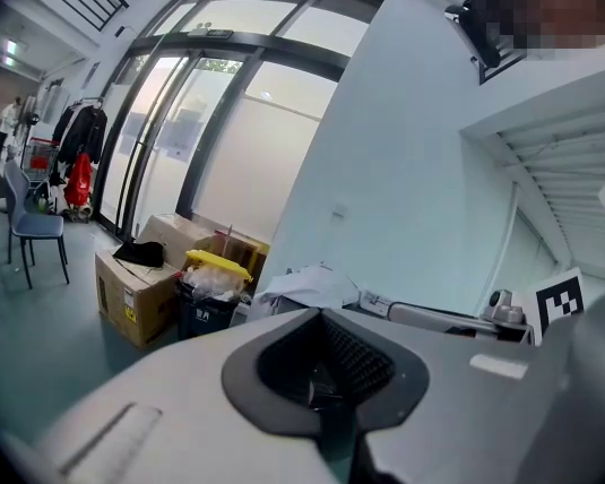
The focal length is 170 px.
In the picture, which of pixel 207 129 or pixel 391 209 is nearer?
pixel 391 209

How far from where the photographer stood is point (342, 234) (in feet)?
3.86

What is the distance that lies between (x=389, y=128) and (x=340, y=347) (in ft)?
4.82

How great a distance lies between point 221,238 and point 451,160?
2.12 metres

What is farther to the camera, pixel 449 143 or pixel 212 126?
pixel 212 126

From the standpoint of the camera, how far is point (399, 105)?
3.273 feet

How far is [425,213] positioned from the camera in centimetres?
114.2

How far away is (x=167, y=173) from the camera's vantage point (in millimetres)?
1423

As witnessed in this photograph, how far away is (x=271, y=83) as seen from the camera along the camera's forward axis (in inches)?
50.89

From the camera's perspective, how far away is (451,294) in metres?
1.28

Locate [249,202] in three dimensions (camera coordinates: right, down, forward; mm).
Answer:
(-481, -346, 1490)

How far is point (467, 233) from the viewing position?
1.18m

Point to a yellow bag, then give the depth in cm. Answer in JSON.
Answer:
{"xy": [221, 262], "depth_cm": 89.8}

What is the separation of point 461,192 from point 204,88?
107.39 inches

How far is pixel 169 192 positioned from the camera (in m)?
1.46

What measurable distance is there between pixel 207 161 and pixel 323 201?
1.19 metres

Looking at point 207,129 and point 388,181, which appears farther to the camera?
point 207,129

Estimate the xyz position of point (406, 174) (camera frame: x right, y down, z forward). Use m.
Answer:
(0.783, -0.506, 1.096)

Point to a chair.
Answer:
[27, 225]
